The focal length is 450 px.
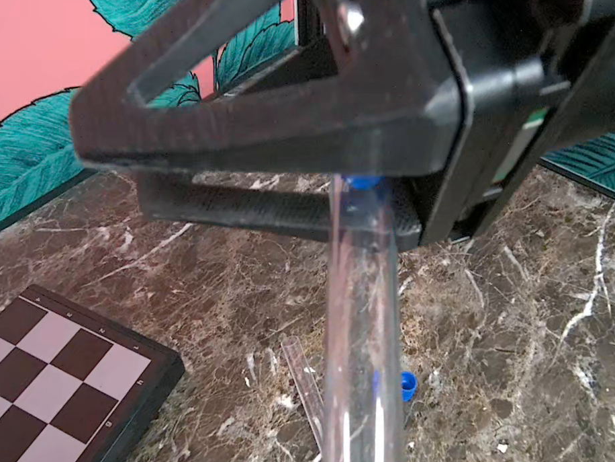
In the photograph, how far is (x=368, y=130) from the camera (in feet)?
0.28

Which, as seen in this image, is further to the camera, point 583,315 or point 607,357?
point 583,315

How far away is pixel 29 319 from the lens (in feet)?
1.21

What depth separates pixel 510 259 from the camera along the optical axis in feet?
1.42

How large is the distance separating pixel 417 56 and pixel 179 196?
7.6 centimetres

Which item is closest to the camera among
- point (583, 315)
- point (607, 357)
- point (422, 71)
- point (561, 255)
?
point (422, 71)

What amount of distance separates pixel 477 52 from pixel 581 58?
0.059 ft

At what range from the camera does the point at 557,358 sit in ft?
1.18

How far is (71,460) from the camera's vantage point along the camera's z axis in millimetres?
296

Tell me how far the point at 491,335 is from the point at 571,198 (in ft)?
0.70

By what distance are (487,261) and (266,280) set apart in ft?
0.71

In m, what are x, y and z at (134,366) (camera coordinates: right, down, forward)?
(-0.125, 0.095, 0.339)

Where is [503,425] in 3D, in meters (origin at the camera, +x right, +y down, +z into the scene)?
(0.153, 0.141, 0.325)

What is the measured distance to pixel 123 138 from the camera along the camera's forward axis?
0.10m

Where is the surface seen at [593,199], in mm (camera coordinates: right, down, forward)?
(325, -33, 487)

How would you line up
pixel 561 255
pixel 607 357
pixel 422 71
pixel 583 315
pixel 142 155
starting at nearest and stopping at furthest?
pixel 422 71 < pixel 142 155 < pixel 607 357 < pixel 583 315 < pixel 561 255

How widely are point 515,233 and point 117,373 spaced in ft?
1.27

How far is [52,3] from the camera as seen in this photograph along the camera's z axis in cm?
47.9

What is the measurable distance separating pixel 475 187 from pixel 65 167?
0.54m

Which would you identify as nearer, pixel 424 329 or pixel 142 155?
pixel 142 155

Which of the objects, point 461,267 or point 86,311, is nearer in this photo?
point 86,311

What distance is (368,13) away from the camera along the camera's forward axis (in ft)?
0.29

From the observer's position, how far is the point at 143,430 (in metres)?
0.33
